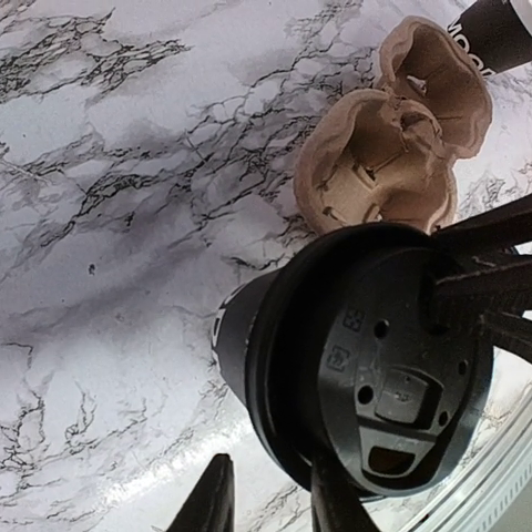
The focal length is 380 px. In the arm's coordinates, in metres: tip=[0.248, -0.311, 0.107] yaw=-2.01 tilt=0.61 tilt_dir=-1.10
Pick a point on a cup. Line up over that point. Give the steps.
Cup: pixel (503, 33)
Going straight down, the gripper lands at: (271, 468)
Offset right in the image ≈ 0.234 m
Offset up in the image ≈ 0.258 m
Image right, in the arm's axes = (cos(yaw), sin(yaw)) = (cos(-2.01), sin(-2.01)) = (-0.425, -0.905)
Image up, in the arm's axes = (-sin(yaw), cos(yaw)) = (0.905, -0.425)
Move = offset right * image right + offset up * image up = 0.234 * (-0.425, -0.905) + 0.258 * (0.905, -0.425) = (0.134, -0.321) m
New position = tip + move = (0.248, -0.311) + (0.134, -0.321) = (0.382, -0.632) m
Length of the move = sqrt(0.134^2 + (-0.321)^2) = 0.348 m
Lined up before the move (within 0.02 m)? 0.348 >= 0.02, so no
